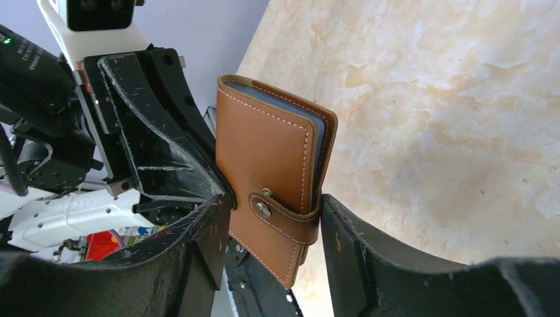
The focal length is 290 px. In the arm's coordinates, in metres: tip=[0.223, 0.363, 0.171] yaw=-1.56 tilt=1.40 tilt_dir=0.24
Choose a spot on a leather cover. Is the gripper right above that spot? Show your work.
Leather cover: at (267, 139)
Where the gripper would land: (272, 199)
Error right in the picture ≈ 0.016 m
Error up in the picture ≈ 0.023 m
Picture right, in the arm's axes = (cos(yaw), sin(yaw)) = (cos(-1.56), sin(-1.56)) = (0.011, -1.000)
Picture up, in the arm's axes = (-sin(yaw), cos(yaw)) = (1.000, 0.011)
Move = error right × picture right + error up × picture up = 0.016 × (0.011, -1.000) + 0.023 × (1.000, 0.011) = (0.023, -0.016) m
New position = tip + move = (0.223, 0.363) + (0.023, -0.016) = (0.246, 0.347) m
Distance to move = √(0.023² + (-0.016)²) = 0.028 m
Lined up (within 0.02 m)? 0.028 ≥ 0.02, so no
